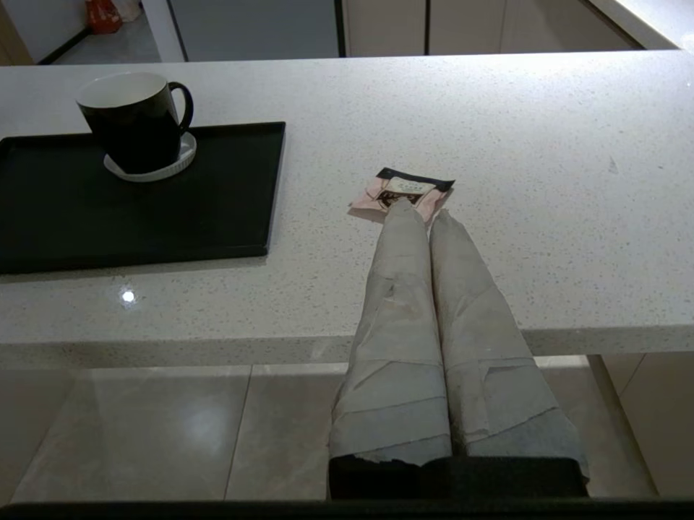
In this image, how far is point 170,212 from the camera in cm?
50.4

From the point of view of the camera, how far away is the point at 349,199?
50.7cm

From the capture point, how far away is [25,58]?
305.5cm

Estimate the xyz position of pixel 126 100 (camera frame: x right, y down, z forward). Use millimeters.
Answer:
(-231, -168, 512)

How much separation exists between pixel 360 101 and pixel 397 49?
137.6 cm

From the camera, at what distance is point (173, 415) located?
4.235 feet

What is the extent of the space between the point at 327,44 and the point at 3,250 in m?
1.531

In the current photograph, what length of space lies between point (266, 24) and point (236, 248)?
1.539 metres

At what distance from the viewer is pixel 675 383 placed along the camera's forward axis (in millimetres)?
875

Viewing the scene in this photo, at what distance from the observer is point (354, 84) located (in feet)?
2.283

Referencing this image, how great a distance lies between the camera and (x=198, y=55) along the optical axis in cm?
181.0

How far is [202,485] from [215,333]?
0.943m

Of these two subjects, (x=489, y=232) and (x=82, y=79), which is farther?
(x=82, y=79)

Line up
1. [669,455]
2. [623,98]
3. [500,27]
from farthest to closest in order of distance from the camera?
[500,27], [669,455], [623,98]

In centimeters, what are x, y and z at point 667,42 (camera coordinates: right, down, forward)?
(58.8, -40.1, 79.8)

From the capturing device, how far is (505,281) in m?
0.405

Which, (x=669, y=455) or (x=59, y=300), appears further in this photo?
(x=669, y=455)

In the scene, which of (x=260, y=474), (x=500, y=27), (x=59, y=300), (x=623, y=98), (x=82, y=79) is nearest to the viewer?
(x=59, y=300)

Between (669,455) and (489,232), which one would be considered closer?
(489,232)

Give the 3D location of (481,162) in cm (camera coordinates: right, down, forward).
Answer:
(15.9, -11.4, 53.6)

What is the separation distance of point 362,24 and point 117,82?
151.4 centimetres

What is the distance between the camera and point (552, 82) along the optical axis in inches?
26.37

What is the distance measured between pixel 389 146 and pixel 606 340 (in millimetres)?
334
